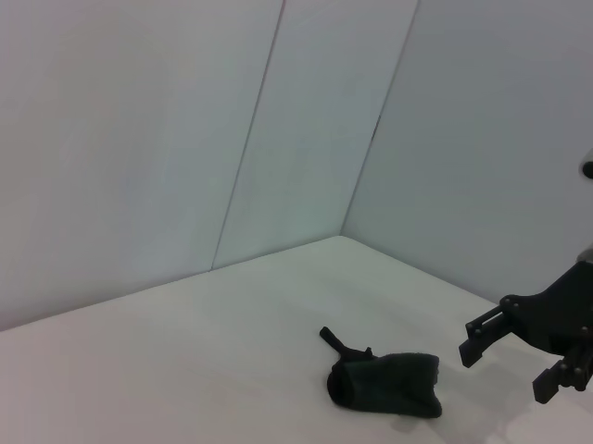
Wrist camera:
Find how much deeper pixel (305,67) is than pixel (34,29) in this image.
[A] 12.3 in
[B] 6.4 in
A
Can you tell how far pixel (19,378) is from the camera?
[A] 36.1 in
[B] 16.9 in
B
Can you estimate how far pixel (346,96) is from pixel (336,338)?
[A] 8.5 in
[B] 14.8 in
B
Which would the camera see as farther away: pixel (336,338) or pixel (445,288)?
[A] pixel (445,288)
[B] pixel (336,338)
A
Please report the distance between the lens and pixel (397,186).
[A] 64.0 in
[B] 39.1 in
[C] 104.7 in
B
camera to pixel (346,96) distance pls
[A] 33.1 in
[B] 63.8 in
A
